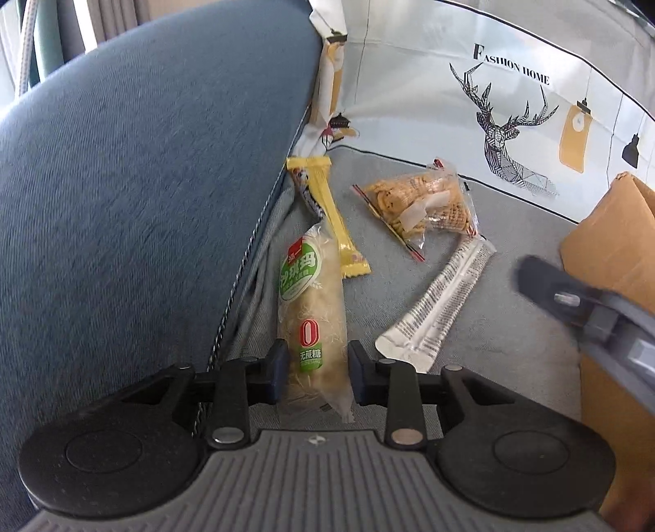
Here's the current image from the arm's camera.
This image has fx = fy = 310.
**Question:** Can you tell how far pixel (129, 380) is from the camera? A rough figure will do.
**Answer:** 8 cm

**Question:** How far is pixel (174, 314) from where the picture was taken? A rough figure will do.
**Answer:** 10 cm

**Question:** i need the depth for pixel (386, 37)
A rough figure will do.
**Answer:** 31 cm

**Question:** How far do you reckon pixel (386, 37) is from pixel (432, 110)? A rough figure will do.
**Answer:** 12 cm

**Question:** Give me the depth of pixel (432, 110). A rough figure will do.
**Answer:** 35 cm

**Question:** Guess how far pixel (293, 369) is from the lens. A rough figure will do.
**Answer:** 14 cm

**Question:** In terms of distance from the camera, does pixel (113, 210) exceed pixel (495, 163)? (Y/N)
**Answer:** N

